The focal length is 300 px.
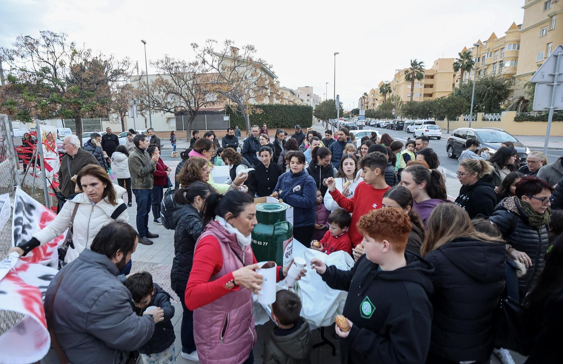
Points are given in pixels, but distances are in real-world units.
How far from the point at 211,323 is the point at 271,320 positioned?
1186 mm

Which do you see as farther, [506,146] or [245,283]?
[506,146]

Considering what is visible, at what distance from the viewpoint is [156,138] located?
14885mm

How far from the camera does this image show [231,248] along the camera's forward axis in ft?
6.82

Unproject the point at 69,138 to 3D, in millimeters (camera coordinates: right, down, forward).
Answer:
(-3361, -684, 4726)

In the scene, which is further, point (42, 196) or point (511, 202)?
point (42, 196)

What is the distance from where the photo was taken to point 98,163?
16.7 ft

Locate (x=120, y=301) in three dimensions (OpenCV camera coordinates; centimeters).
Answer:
(-88, 65, 162)

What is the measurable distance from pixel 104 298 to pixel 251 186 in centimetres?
405

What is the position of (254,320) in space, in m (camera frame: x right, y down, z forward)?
(-0.25, 1.29, 2.80)

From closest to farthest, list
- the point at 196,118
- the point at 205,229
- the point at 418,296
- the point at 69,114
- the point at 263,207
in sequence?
1. the point at 418,296
2. the point at 205,229
3. the point at 263,207
4. the point at 69,114
5. the point at 196,118

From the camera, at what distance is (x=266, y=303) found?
1.84 meters

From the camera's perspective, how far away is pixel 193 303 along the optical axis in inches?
72.3

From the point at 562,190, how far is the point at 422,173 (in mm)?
2161

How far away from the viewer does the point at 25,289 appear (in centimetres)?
135

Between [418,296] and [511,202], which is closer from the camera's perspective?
[418,296]

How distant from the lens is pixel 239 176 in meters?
4.31

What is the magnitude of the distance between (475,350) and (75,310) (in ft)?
7.89

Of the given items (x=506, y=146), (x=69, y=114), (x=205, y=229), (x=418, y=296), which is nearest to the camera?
(x=418, y=296)

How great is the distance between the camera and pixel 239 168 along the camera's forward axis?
5.30 m

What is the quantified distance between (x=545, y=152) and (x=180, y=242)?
6757mm

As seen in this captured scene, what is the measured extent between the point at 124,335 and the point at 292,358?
1281mm

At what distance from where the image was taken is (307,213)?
4147 millimetres
